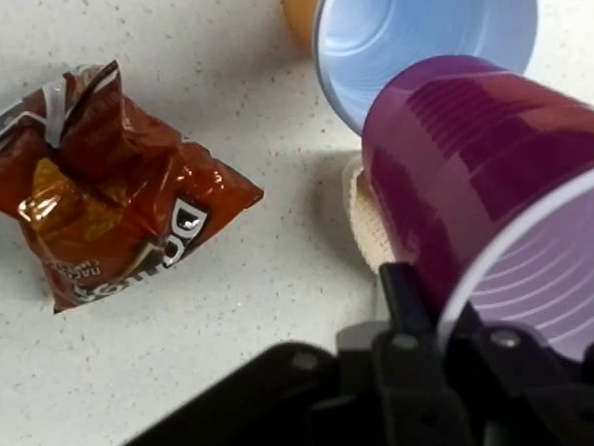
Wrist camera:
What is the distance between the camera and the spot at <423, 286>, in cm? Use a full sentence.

The spot at <423, 286> lies at roughly 15.8 centimeters from the camera.

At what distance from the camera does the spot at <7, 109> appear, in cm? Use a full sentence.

The range from the camera to the spot at <7, 109> is 35.5 centimeters.

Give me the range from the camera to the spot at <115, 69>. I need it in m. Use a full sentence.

Relative to the camera, the spot at <115, 69> sits at a depth of 0.295 meters.

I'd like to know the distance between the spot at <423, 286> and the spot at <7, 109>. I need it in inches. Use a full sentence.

Going straight from the spot at <423, 286> to the spot at <7, 109> covers 10.7 inches.

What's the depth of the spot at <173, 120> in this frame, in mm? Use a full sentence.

From where the picture was taken, the spot at <173, 120> is about 388 millimeters away.

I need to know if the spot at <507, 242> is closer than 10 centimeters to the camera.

no

